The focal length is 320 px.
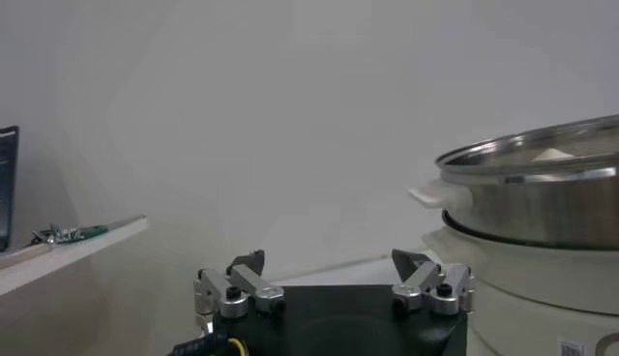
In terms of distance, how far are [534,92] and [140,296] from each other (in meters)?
0.953

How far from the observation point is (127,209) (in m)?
0.693

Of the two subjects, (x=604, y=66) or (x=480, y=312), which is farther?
(x=604, y=66)

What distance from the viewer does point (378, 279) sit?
599 mm

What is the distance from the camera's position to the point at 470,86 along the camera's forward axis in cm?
63.6

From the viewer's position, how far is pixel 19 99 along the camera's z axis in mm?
664

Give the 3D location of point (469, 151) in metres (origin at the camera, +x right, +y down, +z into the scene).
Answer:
(0.222, -0.042, 0.447)

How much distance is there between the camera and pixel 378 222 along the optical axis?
2.240 ft

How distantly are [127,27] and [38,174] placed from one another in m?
0.375

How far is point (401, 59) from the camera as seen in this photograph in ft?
2.079

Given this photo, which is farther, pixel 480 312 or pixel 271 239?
pixel 271 239

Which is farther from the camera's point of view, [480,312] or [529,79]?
[529,79]

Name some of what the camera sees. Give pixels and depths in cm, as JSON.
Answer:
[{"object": "steamer", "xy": [542, 199], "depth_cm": 25.0}]

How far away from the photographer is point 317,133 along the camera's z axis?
0.658 metres

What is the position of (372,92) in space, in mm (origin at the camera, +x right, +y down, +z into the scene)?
(122, -179, 644)

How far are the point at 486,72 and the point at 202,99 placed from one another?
0.577 metres

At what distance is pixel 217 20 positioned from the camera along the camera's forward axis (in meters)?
0.632

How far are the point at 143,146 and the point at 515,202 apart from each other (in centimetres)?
67.4
